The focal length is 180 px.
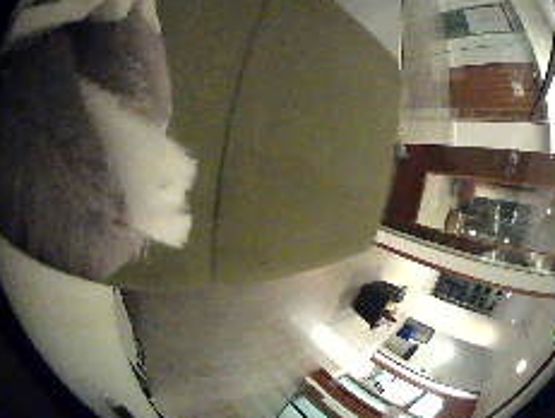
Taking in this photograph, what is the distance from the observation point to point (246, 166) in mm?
312

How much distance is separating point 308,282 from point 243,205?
1.06 meters

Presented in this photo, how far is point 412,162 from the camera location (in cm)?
127.5

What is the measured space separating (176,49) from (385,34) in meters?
2.43

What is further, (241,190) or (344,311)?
(344,311)

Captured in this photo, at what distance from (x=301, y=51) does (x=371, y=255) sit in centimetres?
170.6

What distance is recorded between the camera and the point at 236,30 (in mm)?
211

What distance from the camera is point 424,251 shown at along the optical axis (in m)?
1.04

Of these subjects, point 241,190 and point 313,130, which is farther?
point 313,130

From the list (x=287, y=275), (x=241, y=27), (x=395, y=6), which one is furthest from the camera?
(x=395, y=6)

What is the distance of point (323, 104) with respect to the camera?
34.2cm

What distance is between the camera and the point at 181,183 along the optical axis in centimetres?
27.2

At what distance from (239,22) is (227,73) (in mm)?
105

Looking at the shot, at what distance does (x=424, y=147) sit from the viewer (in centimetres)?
118.4

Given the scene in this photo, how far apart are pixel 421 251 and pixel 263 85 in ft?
4.65

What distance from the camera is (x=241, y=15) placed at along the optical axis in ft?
0.66

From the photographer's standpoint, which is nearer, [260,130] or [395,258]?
[260,130]

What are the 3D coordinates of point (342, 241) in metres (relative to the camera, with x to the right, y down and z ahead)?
(0.187, 0.102, 0.522)

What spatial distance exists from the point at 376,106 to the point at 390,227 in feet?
4.19

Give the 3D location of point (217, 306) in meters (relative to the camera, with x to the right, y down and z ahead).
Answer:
(-0.330, 0.537, 0.943)

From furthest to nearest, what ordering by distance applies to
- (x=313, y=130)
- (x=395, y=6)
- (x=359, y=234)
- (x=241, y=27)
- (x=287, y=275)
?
(x=395, y=6) → (x=359, y=234) → (x=287, y=275) → (x=313, y=130) → (x=241, y=27)

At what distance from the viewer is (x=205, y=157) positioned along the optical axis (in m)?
0.28

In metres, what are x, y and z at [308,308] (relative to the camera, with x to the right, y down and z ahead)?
(0.211, 0.773, 1.330)
